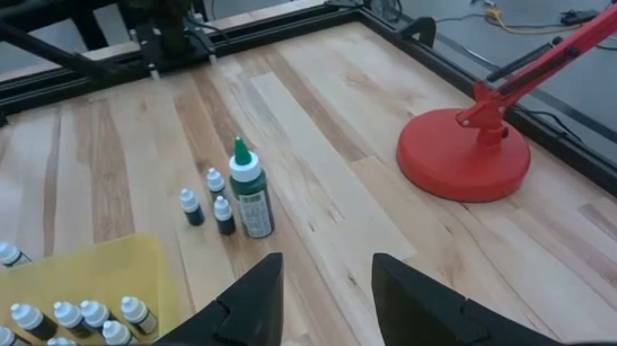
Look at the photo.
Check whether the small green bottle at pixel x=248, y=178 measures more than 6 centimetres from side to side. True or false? false
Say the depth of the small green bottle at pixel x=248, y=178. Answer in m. 0.333 metres.
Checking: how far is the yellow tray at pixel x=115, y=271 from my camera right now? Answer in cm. Approximately 33.6 centimetres.
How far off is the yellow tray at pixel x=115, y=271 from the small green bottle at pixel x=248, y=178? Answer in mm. I'd say 150 millimetres.
